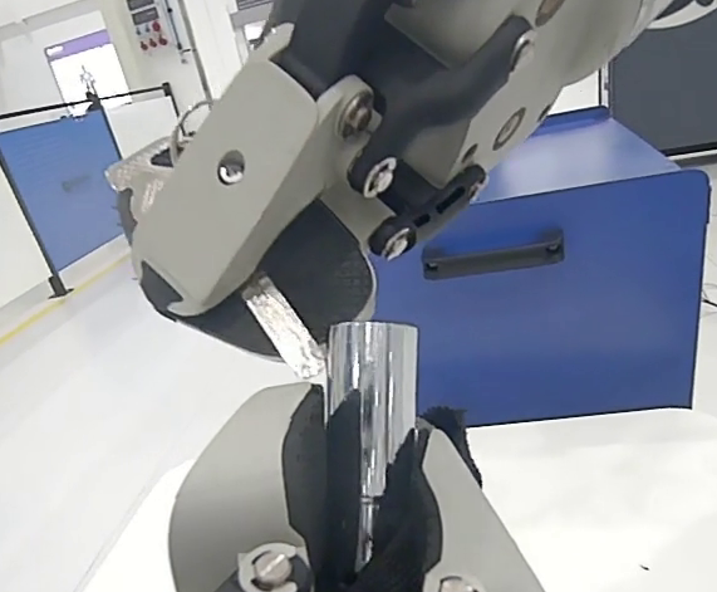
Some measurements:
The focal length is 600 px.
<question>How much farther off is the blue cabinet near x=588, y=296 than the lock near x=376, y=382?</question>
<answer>~50.5 cm</answer>
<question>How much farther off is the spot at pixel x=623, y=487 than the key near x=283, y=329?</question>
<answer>~35.6 cm</answer>
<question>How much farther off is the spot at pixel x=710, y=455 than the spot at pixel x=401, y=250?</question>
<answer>~35.7 cm</answer>
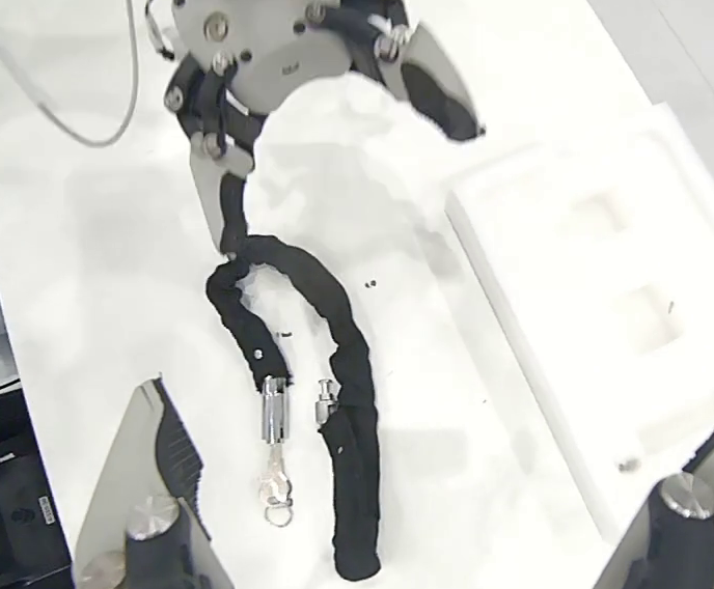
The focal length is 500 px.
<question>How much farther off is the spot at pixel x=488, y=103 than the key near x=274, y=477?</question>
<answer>~8.2 cm</answer>
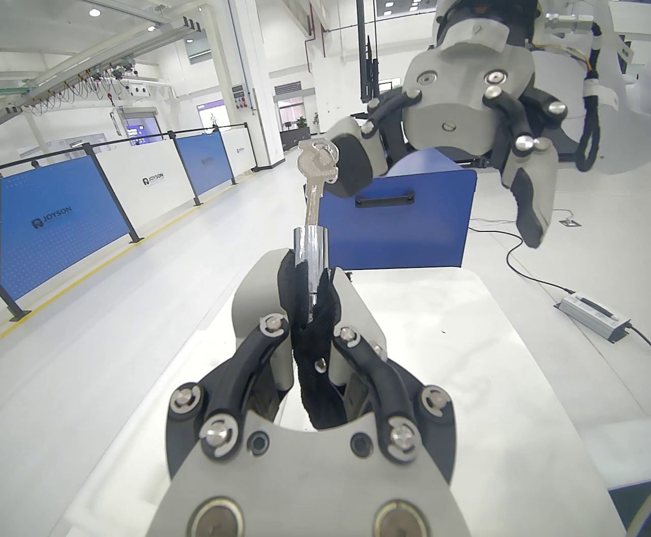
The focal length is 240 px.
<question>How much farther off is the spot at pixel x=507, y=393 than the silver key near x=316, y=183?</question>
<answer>~18.7 cm</answer>
